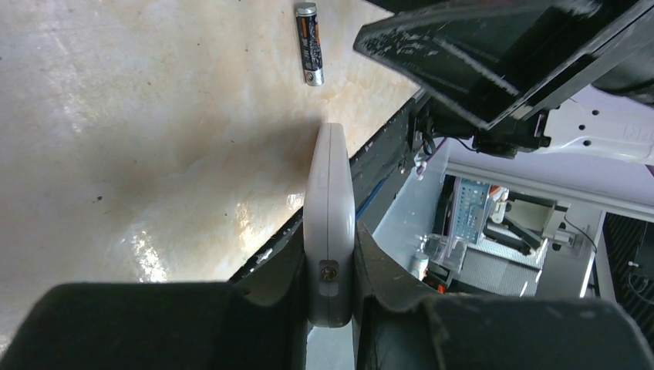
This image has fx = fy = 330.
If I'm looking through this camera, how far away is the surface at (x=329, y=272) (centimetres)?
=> around 10.5 centimetres
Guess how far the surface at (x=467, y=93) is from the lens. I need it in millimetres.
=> around 169 millimetres
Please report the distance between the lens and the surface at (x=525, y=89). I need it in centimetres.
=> around 14.9 centimetres
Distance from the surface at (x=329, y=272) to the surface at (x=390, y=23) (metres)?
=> around 0.111 metres
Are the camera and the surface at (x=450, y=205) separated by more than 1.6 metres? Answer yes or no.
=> no
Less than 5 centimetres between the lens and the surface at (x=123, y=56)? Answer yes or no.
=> no
